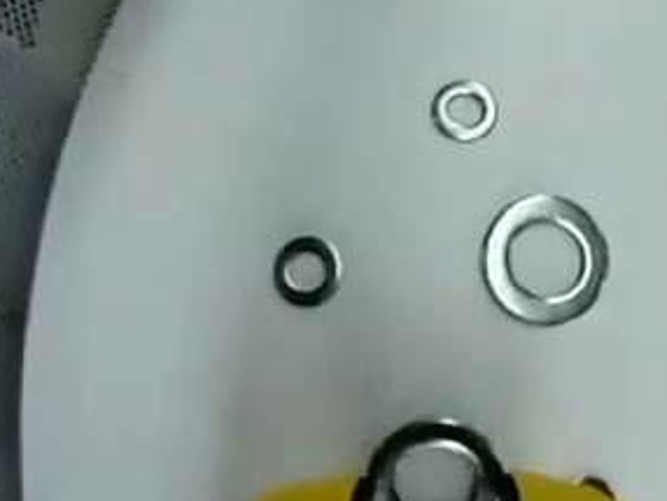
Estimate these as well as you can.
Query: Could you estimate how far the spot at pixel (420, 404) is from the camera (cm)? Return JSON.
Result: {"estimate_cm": 13.1}
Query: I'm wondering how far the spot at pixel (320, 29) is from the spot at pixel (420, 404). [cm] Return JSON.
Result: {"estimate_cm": 12.3}
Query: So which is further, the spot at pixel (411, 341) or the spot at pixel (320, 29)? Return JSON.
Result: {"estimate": "spot at pixel (320, 29)"}
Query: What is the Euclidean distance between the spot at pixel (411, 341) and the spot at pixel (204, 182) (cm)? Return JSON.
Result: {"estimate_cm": 8.0}
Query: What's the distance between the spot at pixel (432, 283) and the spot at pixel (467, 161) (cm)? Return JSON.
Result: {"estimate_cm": 3.7}
